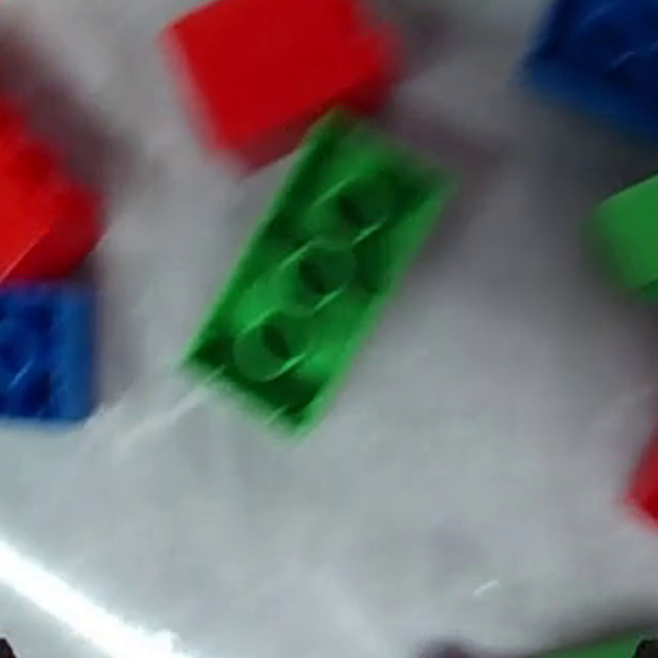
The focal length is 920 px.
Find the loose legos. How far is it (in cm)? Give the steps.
Pixel: (318, 270)
Opposite edges: (243, 399), (393, 142)
Apparent size = √((393 - 243)² + (399 - 142)²) = 298 px
Actual size ≈ 6.4 cm
Depth = focal length × actual size / apparent size = 920 × 6.4 / 298 = 19.8 cm
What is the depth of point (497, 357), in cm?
20.9
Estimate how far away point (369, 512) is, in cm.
21.0
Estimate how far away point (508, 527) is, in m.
0.206
